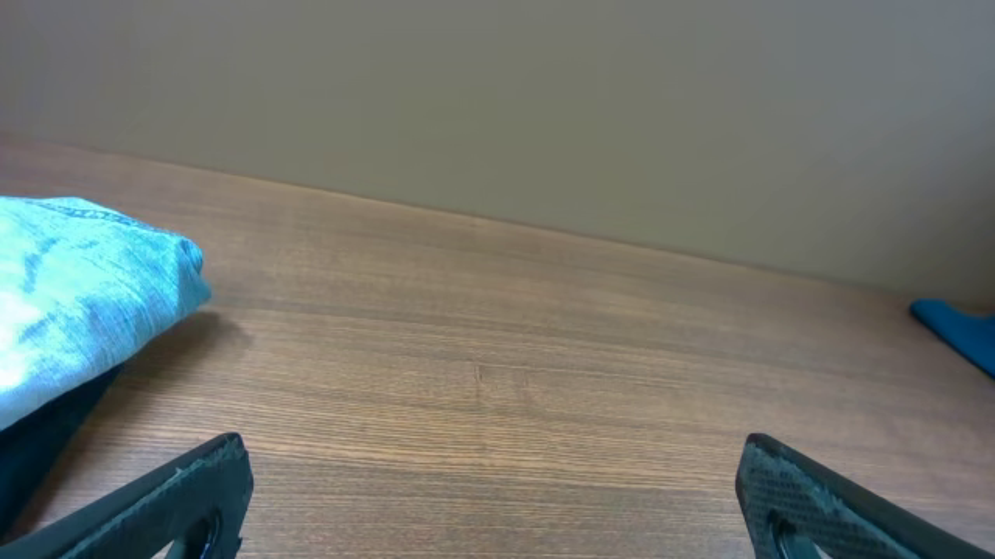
how much left or right till im lined up with the blue cloth at pixel <101, 281>
Use centimetres. Use signs: + is right. -> -21.4
How deep is the blue cloth at pixel <101, 281> relative to the fingertips, in the gripper's pointing direction in centimetres? -> 17.0
